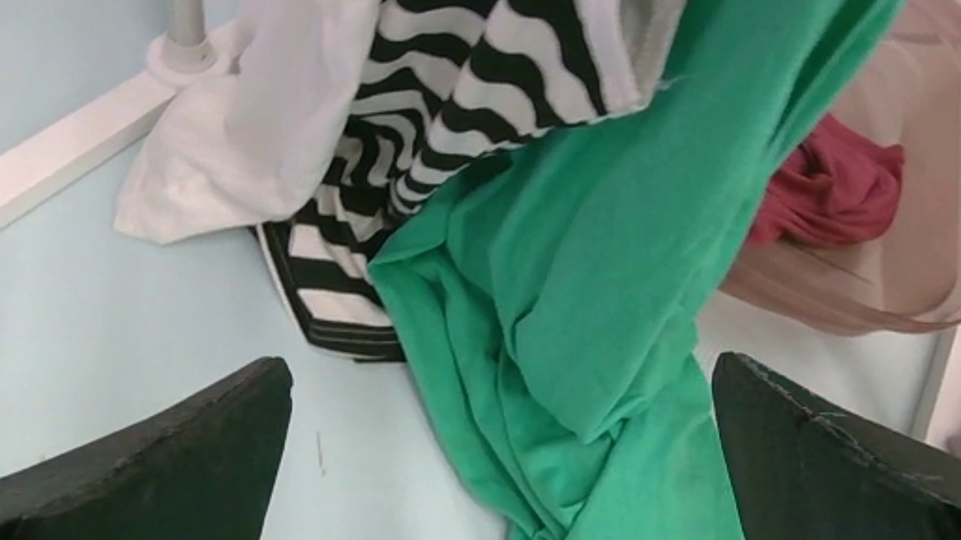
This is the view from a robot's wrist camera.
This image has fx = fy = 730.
closer object to fingertips the striped garment seen at [465, 75] vs the green garment seen at [615, 394]: the striped garment
